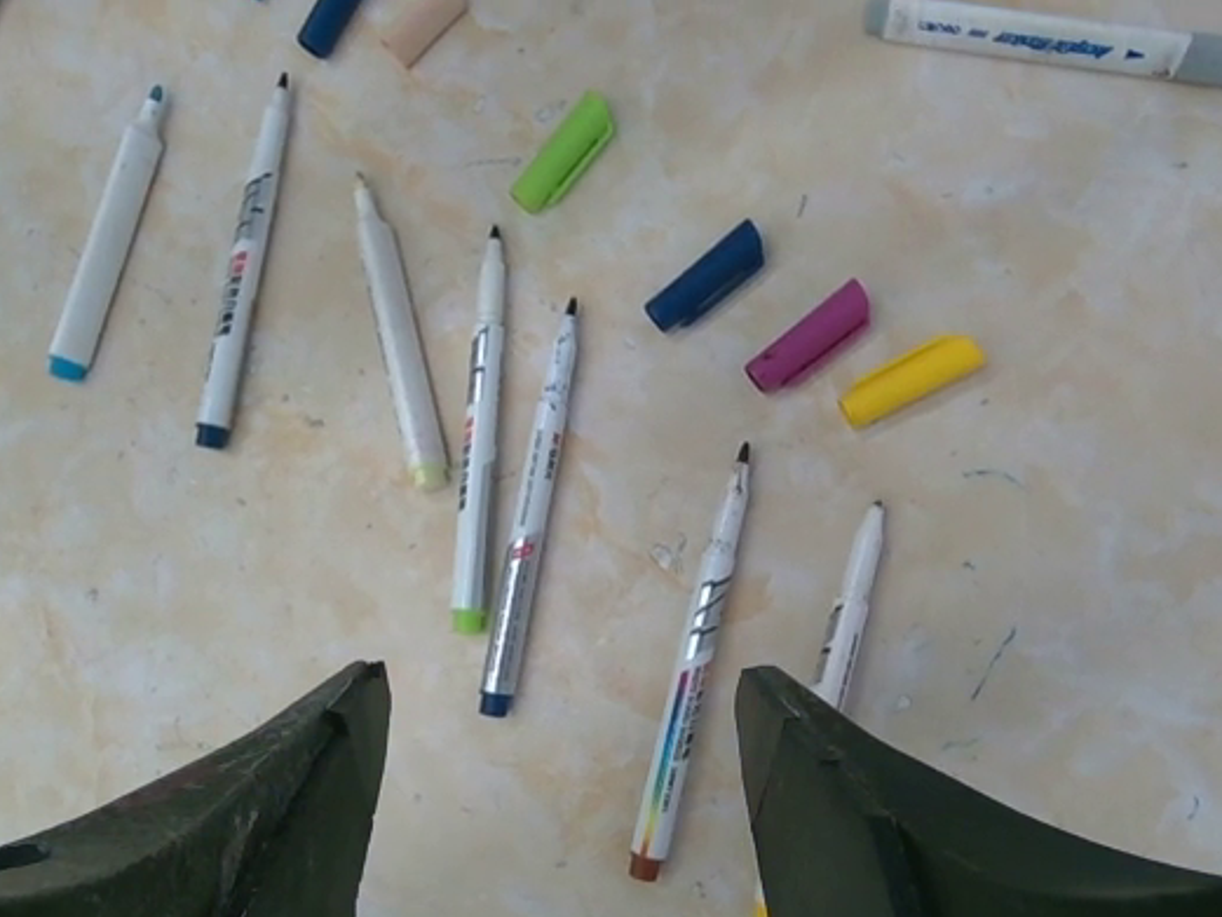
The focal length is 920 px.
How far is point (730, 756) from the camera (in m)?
0.280
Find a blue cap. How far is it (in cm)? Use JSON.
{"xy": [704, 275], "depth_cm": 28.3}
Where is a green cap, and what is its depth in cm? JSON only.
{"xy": [566, 151], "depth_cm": 29.6}
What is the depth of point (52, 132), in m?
0.342
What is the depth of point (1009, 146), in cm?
28.0
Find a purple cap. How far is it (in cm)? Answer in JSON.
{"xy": [810, 334], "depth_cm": 27.6}
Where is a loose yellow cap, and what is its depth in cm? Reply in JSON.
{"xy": [911, 378], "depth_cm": 27.0}
